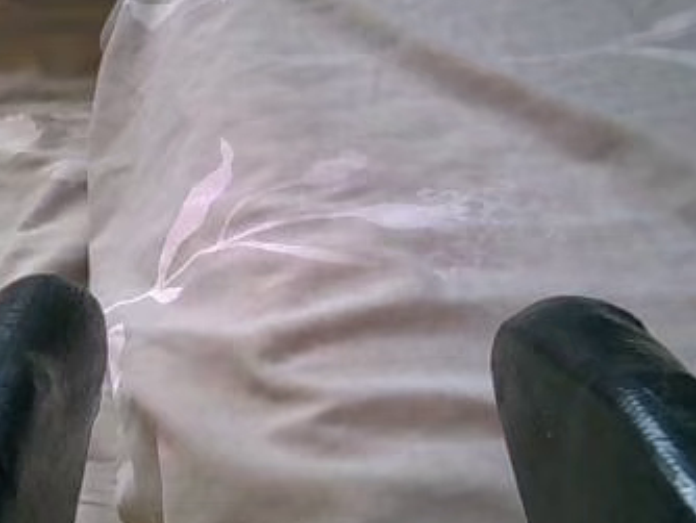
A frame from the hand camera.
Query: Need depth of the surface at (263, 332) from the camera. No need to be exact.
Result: 30 centimeters.
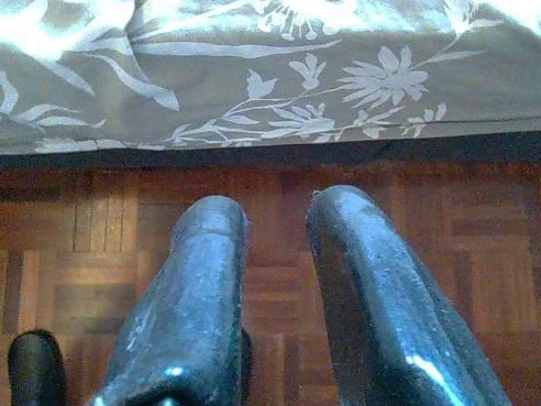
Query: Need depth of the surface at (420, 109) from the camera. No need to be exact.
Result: 46 centimeters.
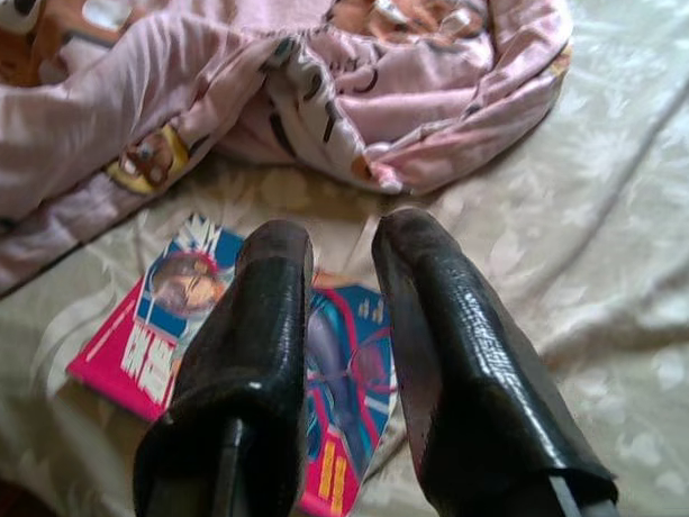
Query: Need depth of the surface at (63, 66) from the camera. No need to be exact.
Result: 37 centimeters.
